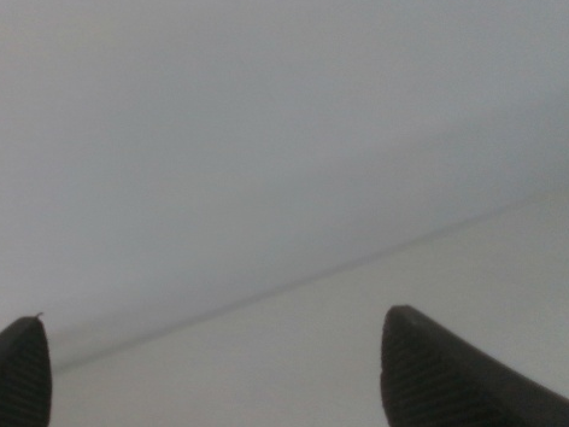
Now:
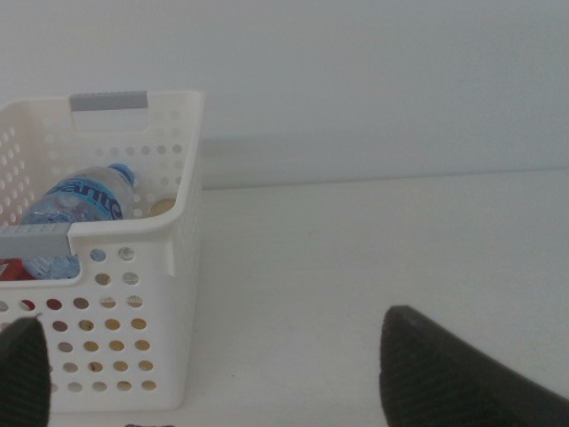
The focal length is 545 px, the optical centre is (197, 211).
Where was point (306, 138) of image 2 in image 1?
[139, 311]
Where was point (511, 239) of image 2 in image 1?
[320, 382]
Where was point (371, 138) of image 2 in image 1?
[195, 293]
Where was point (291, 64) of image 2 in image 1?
[109, 265]
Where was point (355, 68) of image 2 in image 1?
[166, 252]
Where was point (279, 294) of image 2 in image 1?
out of view
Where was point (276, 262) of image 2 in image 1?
out of view
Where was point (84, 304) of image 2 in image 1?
out of view
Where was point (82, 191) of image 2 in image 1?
out of view
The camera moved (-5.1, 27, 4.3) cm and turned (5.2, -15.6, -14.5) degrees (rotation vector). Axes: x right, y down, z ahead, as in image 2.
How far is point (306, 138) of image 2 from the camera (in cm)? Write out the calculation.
Same point in image 1: (139, 311)
Lens distortion: small
Without the rotation = (139, 311) rotated by (-5.2, 15.6, 14.5) degrees = (257, 364)
Parallax in y = 364 − 138 = 226 px
Pixels from centre = 364 − 211 = 153 px
Depth = (focal length × move down − pixels from centre × move ahead) ÷ parallax = (545 × 27 − 153 × 4.3) ÷ 226 = (14715 − 657.9) ÷ 226 = 14057.1 ÷ 226 = 62.2 cm
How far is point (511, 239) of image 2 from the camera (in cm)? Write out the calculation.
Same point in image 1: (320, 382)
Lens distortion: small
Without the rotation = (320, 382) rotated by (-5.2, 15.6, 14.5) degrees = (434, 507)
Parallax in y = 507 − 239 = 268 px
Pixels from centre = 507 − 211 = 296 px
Depth = (focal length × move down − pixels from centre × move ahead) ÷ parallax = (545 × 27 − 296 × 4.3) ÷ 268 = (14715 − 1272.8) ÷ 268 = 13442.2 ÷ 268 = 50.2 cm
